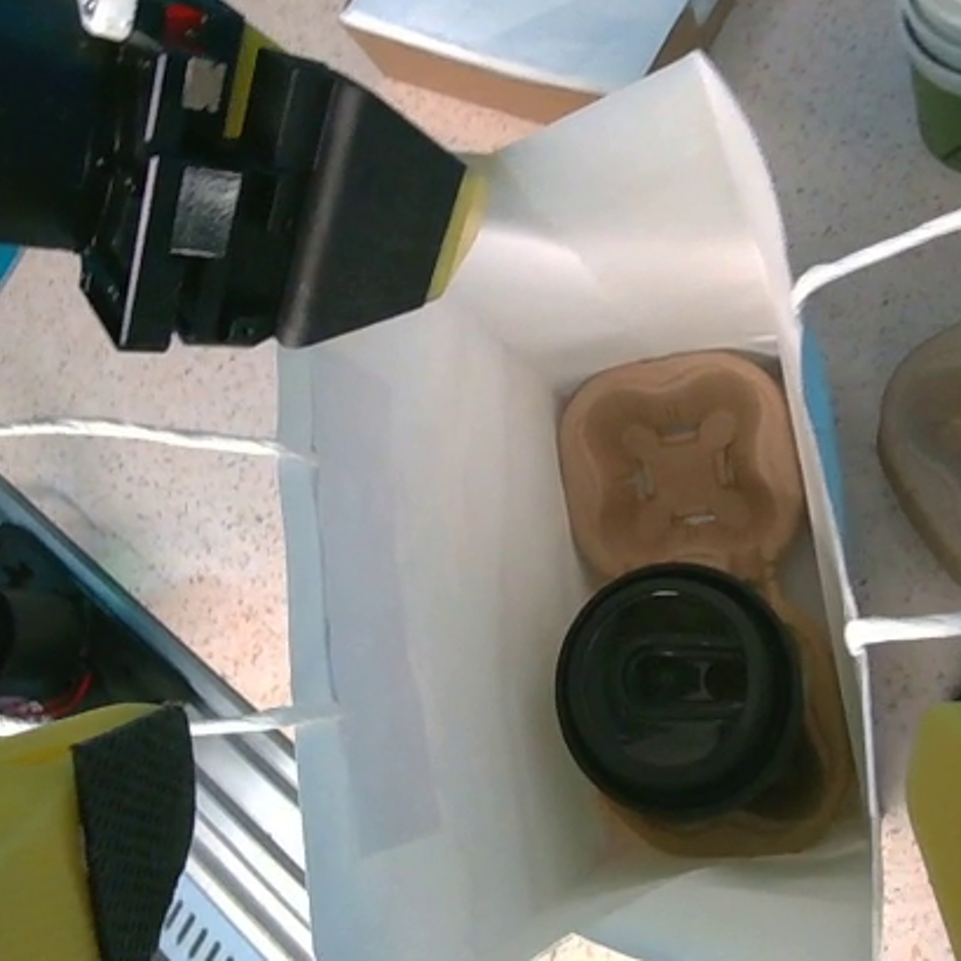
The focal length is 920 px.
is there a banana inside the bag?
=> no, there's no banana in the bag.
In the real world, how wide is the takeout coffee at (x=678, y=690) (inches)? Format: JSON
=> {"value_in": 3.4}
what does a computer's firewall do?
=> filters network traffic to block unwanted connections
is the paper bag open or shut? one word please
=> open
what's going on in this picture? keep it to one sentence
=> a view from above looks down into a white paper bag with a black-lidded cup sitting in a brown cardboard drink carrier, with black and yellow gripper parts around the edges.
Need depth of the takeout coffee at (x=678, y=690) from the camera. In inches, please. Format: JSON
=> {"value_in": 12.5}
